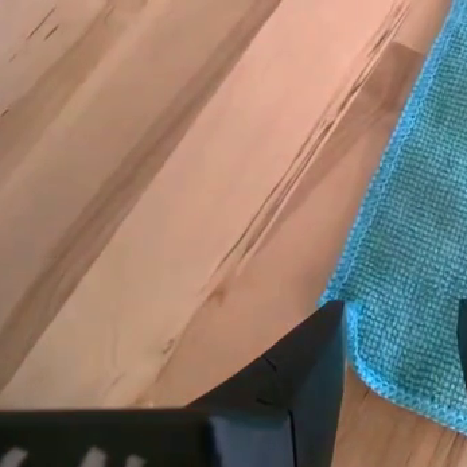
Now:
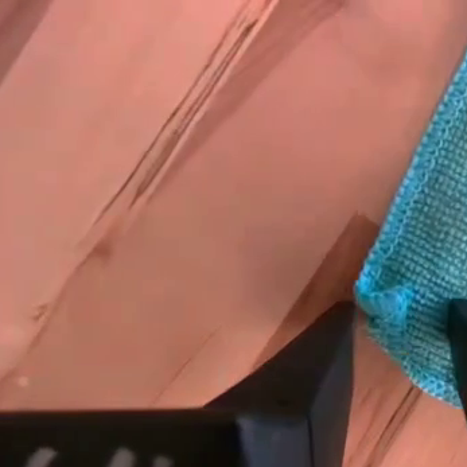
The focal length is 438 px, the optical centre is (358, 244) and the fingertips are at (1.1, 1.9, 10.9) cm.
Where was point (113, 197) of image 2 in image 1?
[230, 250]
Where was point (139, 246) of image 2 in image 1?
[247, 288]
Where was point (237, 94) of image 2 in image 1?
[321, 172]
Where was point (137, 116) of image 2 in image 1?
[249, 191]
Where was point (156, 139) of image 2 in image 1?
[262, 206]
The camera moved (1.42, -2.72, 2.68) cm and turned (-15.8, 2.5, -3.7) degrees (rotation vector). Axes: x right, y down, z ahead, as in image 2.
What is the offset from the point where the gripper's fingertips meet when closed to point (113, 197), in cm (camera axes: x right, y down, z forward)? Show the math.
Same point in image 1: (230, 250)
Lens distortion: small
With the camera's turn undone = (230, 250) rotated by (15.8, -2.5, 3.7) degrees = (207, 116)
Disparity in x = 207 - 113 = 94 px
Pixels from centre = 207 - 358 = -151 px
Depth = (focal length × move right - pixels from centre × move ahead) / disparity = (438 × 1.42 - (-151) × 2.68) / 94 = (621.96 - (-404.68)) / 94 = 1026.64 / 94 = 10.9 cm
Right of the camera = (x - centre x) × depth / focal length = (113 - 358) × 10.9 / 438 = -6.1 cm
Down from the camera = (y - centre y) × depth / focal length = (197 - 244) × 10.9 / 438 = -1.2 cm
Offset = (right, down, depth) - fingertips = (-6.1, -1.2, 10.9) - (1.1, 1.9, 10.9) = (-7.2, -3.1, 0.0) cm
Between the fingers? no
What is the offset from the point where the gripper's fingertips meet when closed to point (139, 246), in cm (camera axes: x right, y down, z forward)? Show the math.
Same point in image 1: (247, 288)
Lens distortion: small
With the camera's turn undone = (247, 288) rotated by (15.8, -2.5, 3.7) degrees = (226, 158)
Disparity in y = 158 - 246 = -88 px
Pixels from centre = 158 - 244 = -86 px
Depth = (focal length × move down - pixels from centre × move ahead) / disparity = (438 × (-2.72) - (-86) × 2.68) / (-88) = (-1191.36 - (-230.48)) / (-88) = -960.88 / (-88) = 10.9 cm
Right of the camera = (x - centre x) × depth / focal length = (139 - 358) × 10.9 / 438 = -5.5 cm
Down from the camera = (y - centre y) × depth / focal length = (246 - 244) × 10.9 / 438 = 0.0 cm
Offset = (right, down, depth) - fingertips = (-5.5, 0.0, 10.9) - (1.1, 1.9, 10.9) = (-6.6, -1.9, 0.0) cm
Between the fingers? no
